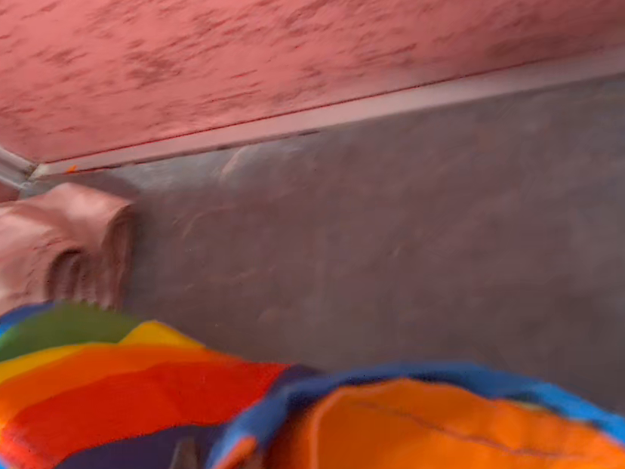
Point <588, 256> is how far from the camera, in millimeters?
371 mm
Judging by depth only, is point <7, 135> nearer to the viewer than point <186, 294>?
no
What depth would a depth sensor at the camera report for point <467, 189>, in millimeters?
418 mm
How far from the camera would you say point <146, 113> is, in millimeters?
573 mm
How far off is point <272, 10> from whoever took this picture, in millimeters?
390 mm
